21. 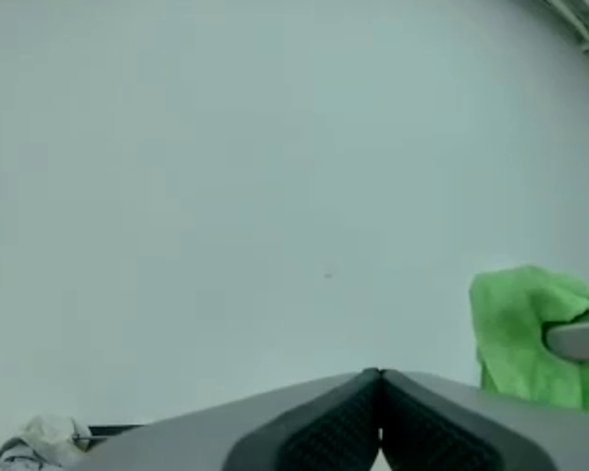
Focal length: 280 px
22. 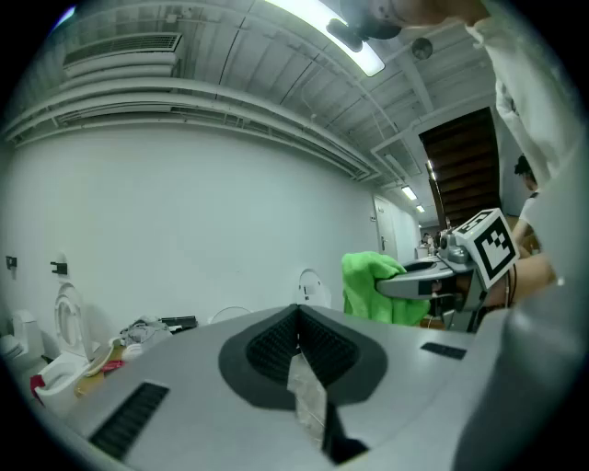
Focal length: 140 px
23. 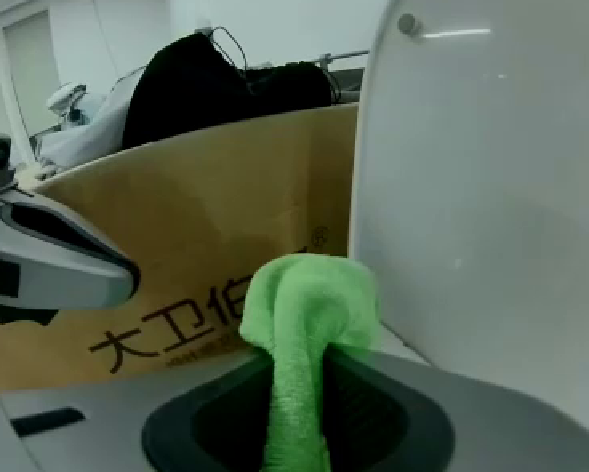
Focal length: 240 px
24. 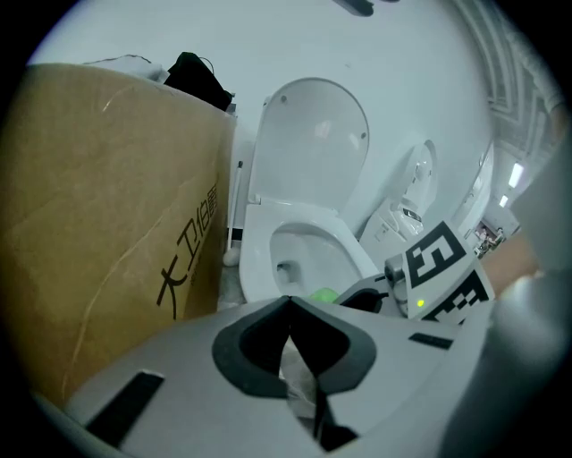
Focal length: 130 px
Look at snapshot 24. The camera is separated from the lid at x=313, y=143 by 35.1cm.
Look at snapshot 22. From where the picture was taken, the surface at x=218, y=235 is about 110.7cm away.
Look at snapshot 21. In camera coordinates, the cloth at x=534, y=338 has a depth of 12.6cm.
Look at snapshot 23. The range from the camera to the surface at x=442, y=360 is 19.3cm.
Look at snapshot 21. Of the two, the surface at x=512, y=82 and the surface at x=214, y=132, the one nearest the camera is the surface at x=214, y=132.
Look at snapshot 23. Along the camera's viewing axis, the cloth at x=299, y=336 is 9.4cm out.
